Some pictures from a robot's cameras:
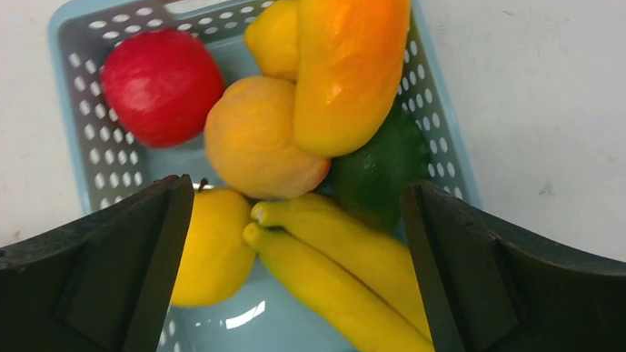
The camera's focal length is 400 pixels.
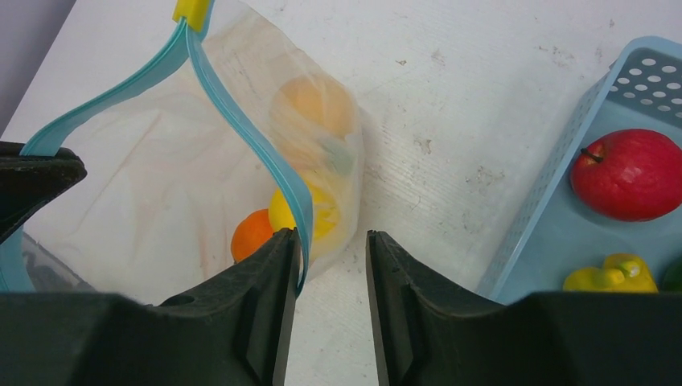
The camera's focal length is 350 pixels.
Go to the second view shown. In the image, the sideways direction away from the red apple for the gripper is left.
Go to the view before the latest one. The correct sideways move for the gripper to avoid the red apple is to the right.
